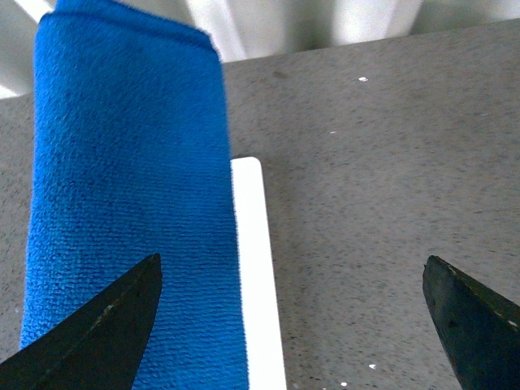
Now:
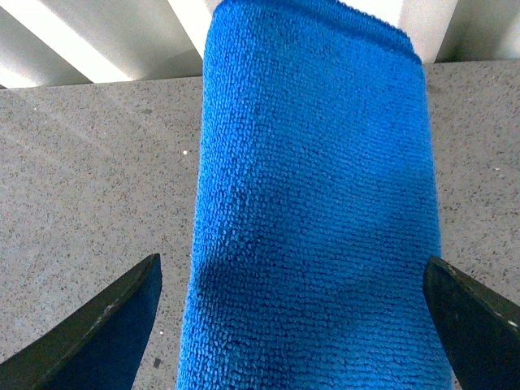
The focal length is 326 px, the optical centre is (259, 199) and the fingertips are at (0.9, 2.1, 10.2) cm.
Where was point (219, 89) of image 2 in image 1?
[41, 83]
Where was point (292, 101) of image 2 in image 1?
[98, 86]
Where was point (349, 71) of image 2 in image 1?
[150, 62]
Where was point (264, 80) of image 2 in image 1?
[73, 72]
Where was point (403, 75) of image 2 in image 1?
[199, 62]
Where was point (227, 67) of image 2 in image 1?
[45, 66]
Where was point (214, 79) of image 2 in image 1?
[38, 76]
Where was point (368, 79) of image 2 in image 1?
[167, 67]
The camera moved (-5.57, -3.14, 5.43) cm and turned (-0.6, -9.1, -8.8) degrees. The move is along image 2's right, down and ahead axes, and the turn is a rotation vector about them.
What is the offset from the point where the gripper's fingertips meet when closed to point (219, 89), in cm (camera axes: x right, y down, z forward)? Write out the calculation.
Same point in image 1: (41, 83)
Lens distortion: small
Corrected for the turn = (41, 83) rotated by (0.6, 9.1, 8.8) degrees = (127, 63)
Parallax in x = 127 - 219 = -92 px
Pixels from centre = 127 - 259 = -132 px
Depth = (focal length * move right - pixels from centre * move ahead) / parallax = (326 * (-5.57) - (-132) * 5.43) / (-92) = (-1815.82 - (-716.76)) / (-92) = -1099.06 / (-92) = 11.9 cm
Right of the camera = (x - centre x) * depth / focal length = (219 - 259) * 11.9 / 326 = -1.5 cm
Down from the camera = (y - centre y) * depth / focal length = (89 - 199) * 11.9 / 326 = -4.0 cm
From the fingertips = (right, down, depth) - fingertips = (-1.5, -4.0, 11.9) - (0.9, 2.1, 10.2) = (-2.4, -6.1, 1.7) cm
Is that point where the fingertips would close? no
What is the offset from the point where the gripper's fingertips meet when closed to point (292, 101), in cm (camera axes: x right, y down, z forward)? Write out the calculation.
Same point in image 1: (98, 86)
Lens distortion: small
Corrected for the turn = (98, 86) rotated by (0.6, 9.1, 8.8) degrees = (175, 71)
Parallax in x = 175 - 292 = -117 px
Pixels from centre = 175 - 259 = -84 px
Depth = (focal length * move right - pixels from centre * move ahead) / parallax = (326 * (-5.57) - (-84) * 5.43) / (-117) = (-1815.82 - (-456.12)) / (-117) = -1359.7 / (-117) = 11.6 cm
Right of the camera = (x - centre x) * depth / focal length = (292 - 259) * 11.6 / 326 = 1.2 cm
Down from the camera = (y - centre y) * depth / focal length = (101 - 199) * 11.6 / 326 = -3.5 cm
From the fingertips = (right, down, depth) - fingertips = (1.2, -3.5, 11.6) - (0.9, 2.1, 10.2) = (0.3, -5.6, 1.4) cm
Is that point where the fingertips would close? no
